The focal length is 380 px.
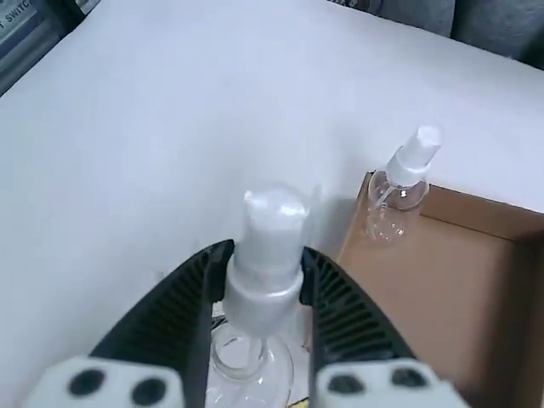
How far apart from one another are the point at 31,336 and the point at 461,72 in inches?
20.23

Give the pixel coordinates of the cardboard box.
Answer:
[476, 281]

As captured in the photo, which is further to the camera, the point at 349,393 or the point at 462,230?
the point at 462,230

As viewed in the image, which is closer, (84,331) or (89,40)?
(84,331)

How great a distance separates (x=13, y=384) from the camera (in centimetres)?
36.5

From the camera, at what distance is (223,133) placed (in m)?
0.436

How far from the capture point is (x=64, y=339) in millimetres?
375

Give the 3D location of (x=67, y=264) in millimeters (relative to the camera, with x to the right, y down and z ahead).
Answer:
(-210, 70, 409)

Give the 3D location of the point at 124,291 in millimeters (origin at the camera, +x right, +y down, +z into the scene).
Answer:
(-141, 93, 384)

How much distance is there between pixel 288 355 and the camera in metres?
0.327

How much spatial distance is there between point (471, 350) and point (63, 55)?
0.605m

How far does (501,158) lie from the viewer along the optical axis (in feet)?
1.187

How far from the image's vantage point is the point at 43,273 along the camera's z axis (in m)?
0.411

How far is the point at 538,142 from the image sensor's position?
0.362m

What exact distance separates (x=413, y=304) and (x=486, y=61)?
0.889 feet

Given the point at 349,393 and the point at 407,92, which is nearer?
the point at 349,393

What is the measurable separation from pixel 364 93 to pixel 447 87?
0.084 meters

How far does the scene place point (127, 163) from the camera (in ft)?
1.468
